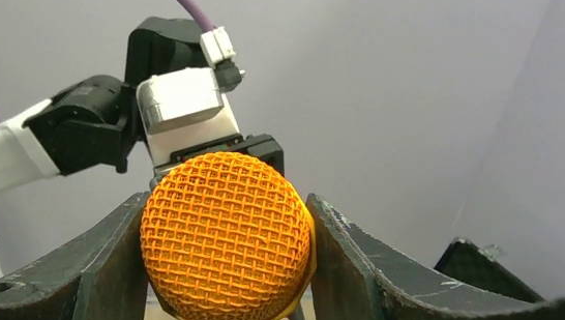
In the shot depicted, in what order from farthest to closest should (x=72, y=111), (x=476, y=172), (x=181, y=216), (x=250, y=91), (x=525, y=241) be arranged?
(x=476, y=172)
(x=525, y=241)
(x=250, y=91)
(x=72, y=111)
(x=181, y=216)

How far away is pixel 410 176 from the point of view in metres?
0.906

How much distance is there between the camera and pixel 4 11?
0.593m

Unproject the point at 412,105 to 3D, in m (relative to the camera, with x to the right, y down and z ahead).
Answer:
(0.227, -0.097, 0.821)

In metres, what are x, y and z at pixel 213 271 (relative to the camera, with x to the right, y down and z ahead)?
(-0.017, 0.028, 0.111)

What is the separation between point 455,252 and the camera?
824mm

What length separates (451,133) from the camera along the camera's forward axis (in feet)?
2.858

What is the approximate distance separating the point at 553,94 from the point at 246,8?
511 mm

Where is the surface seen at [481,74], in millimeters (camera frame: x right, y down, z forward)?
(343, -150, 816)

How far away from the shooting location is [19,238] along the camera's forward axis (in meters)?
0.792

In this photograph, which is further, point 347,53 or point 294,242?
point 347,53

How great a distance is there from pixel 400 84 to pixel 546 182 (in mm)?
284

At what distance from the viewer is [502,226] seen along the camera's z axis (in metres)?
0.875

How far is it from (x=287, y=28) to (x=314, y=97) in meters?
0.131

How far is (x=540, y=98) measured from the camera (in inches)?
31.02

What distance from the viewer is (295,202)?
0.119 meters

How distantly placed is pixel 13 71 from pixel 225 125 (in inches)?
20.23

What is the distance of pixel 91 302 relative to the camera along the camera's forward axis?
7.4 centimetres

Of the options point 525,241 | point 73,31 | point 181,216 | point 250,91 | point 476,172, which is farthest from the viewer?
point 476,172

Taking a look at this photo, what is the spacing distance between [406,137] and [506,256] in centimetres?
28.3

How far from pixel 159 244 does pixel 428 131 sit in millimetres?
806

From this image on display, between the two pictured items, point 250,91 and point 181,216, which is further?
point 250,91

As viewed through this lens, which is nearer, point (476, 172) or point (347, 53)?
point (347, 53)
